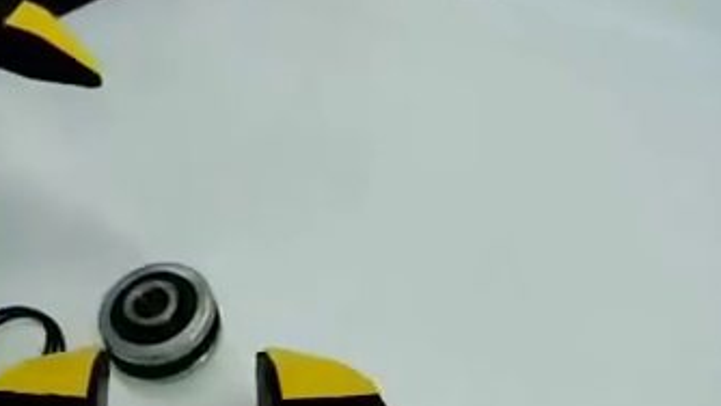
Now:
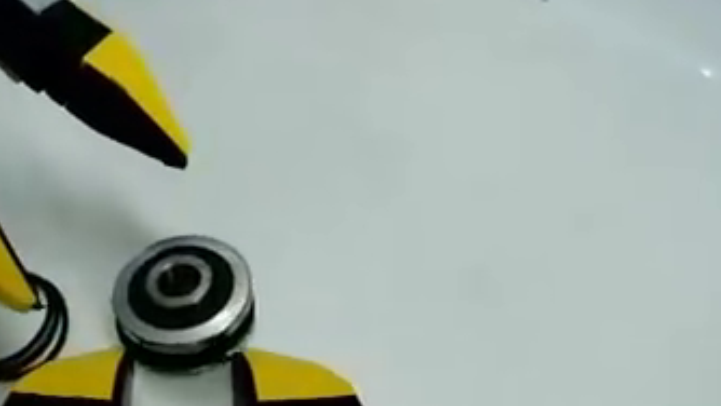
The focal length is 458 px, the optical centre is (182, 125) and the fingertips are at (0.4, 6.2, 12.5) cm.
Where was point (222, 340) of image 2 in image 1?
[190, 351]
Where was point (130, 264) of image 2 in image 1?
[111, 292]
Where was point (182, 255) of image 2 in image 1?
[153, 281]
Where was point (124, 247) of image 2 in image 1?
[106, 277]
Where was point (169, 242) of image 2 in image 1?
[142, 271]
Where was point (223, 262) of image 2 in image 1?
[188, 284]
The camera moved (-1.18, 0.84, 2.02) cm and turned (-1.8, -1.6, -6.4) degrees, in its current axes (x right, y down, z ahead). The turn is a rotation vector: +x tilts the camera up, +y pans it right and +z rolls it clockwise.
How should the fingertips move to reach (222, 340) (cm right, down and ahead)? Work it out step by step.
Match in image 1: (190, 351)
Lens distortion: too large to triangulate
Depth by eye ≈ 11.5 cm
Right of the camera ≈ 1.1 cm
Down from the camera ≈ 5.9 cm
Offset = (right, down, depth) − fingertips = (1.1, 5.9, 11.5) − (0.4, 6.2, 12.5) = (0.7, -0.3, -1.0) cm
Would closing now pinch that exact spot? yes
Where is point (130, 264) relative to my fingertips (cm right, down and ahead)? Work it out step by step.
Match in image 1: (111, 292)
Lens distortion: too large to triangulate
Depth by eye ≈ 13.9 cm
Right of the camera ≈ -1.6 cm
Down from the camera ≈ 4.4 cm
Offset = (right, down, depth) − fingertips = (-1.6, 4.4, 13.9) − (0.4, 6.2, 12.5) = (-2.0, -1.8, 1.4) cm
Would closing now pinch that exact spot? maybe
